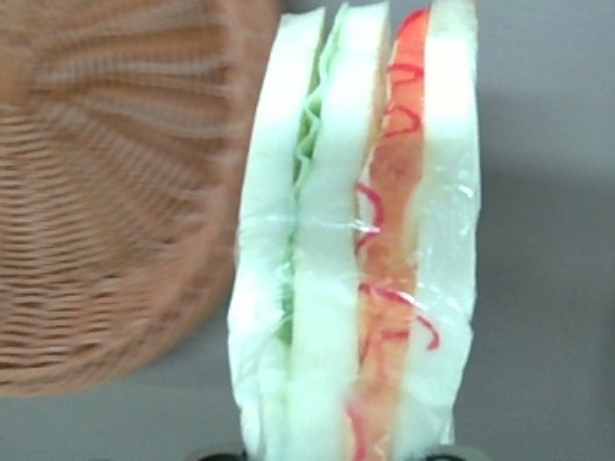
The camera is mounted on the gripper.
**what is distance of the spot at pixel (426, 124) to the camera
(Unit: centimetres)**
13.6 centimetres

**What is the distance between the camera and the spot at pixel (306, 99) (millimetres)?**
146 millimetres

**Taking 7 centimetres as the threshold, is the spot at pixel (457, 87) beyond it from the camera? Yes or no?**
Yes

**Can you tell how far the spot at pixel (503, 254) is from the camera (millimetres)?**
321 millimetres

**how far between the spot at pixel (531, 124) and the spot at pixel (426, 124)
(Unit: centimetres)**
18.5 centimetres

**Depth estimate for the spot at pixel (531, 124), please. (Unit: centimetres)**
30.2 centimetres

